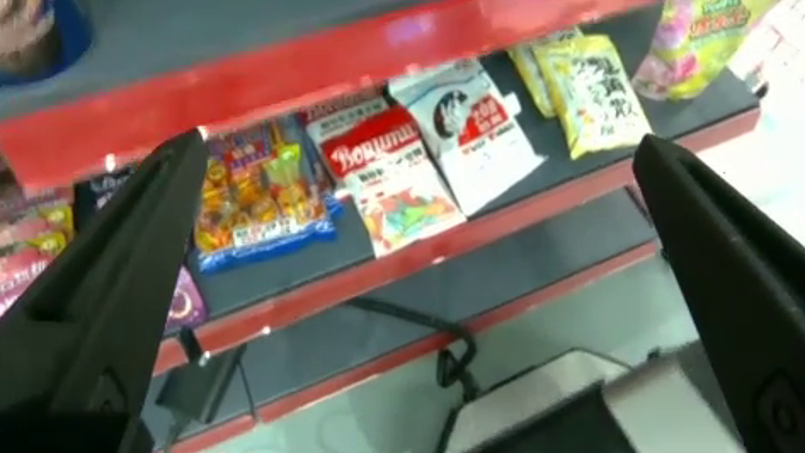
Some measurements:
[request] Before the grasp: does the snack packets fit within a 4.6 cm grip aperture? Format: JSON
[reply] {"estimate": false}
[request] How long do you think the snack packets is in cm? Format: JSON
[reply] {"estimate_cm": 16.5}
